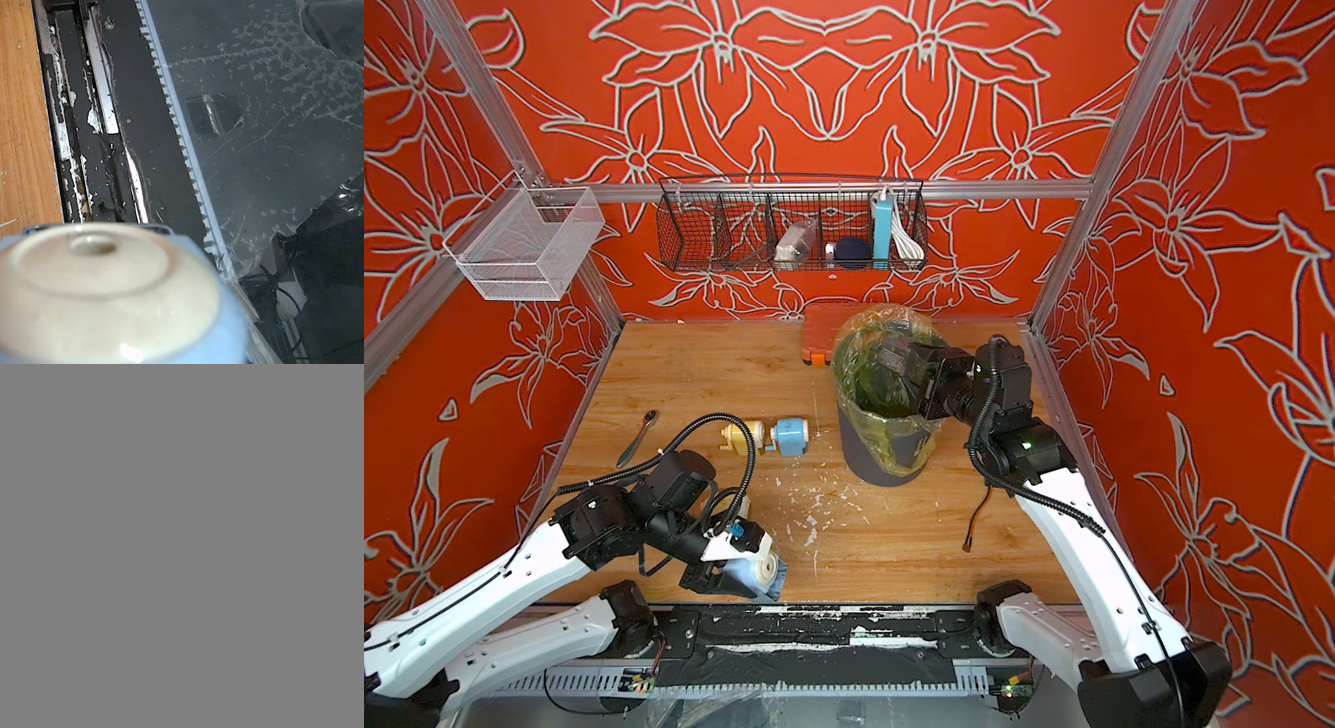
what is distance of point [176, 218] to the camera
0.297 metres

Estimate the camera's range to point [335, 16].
0.443 metres

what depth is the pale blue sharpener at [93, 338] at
0.055 metres

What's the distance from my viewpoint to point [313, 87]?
0.394 metres

